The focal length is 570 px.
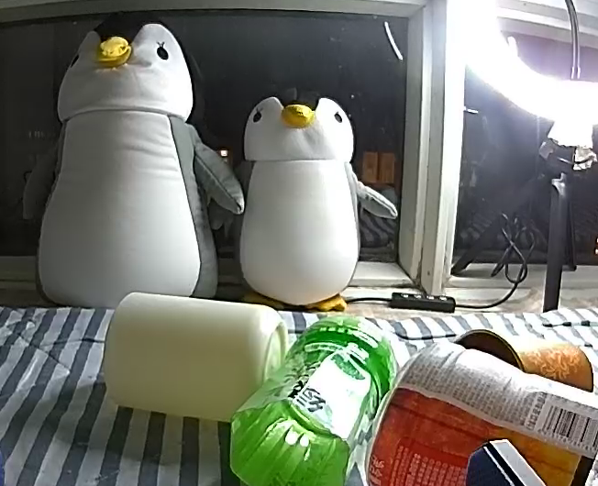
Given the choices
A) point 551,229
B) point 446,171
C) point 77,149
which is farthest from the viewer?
point 446,171

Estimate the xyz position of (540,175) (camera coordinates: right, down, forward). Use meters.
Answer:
(0.268, -0.076, 0.582)

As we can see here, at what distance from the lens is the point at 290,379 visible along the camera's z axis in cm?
26.8

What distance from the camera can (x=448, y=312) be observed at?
23.07 inches

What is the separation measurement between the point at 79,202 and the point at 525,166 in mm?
481

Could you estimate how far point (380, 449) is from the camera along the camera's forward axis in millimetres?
232

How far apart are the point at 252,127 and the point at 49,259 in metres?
0.231

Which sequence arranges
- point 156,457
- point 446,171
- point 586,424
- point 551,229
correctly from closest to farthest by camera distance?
point 586,424 < point 156,457 < point 551,229 < point 446,171

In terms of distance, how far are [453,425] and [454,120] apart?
1.450 ft

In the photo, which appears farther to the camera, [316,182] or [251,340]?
[316,182]

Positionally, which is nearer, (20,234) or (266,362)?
(266,362)

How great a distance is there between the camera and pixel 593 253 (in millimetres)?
705

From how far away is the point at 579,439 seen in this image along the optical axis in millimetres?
197

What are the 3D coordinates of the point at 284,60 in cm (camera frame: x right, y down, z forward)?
(-1.3, -20.4, 61.0)

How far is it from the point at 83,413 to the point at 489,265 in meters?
0.488

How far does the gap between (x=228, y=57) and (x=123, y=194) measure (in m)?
0.217

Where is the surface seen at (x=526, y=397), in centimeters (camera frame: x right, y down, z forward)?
(9.8, 6.4, 22.0)

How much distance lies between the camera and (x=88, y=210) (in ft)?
1.582

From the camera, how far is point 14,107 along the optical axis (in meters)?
0.594

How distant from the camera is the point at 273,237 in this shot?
53.6 centimetres

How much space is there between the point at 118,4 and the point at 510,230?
19.76 inches

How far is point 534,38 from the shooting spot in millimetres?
578

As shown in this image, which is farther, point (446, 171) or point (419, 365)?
point (446, 171)
